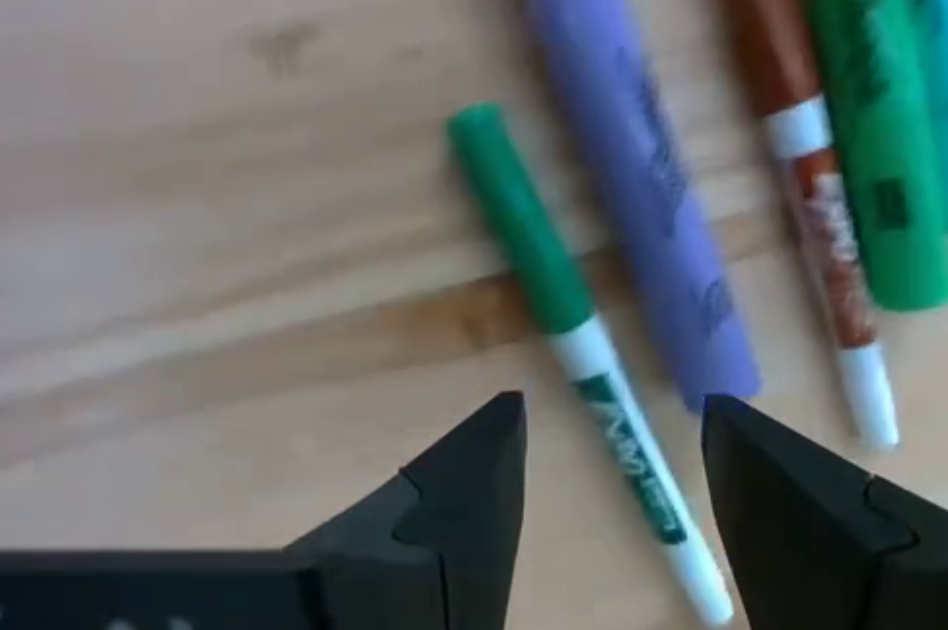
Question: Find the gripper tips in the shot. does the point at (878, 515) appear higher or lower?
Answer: lower

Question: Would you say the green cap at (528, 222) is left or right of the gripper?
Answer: left

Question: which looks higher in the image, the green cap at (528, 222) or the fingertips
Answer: the green cap at (528, 222)

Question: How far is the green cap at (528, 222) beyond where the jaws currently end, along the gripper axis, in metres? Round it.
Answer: 0.03 m

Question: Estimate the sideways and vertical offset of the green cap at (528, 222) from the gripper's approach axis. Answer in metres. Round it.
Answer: left by 0.02 m, up by 0.03 m

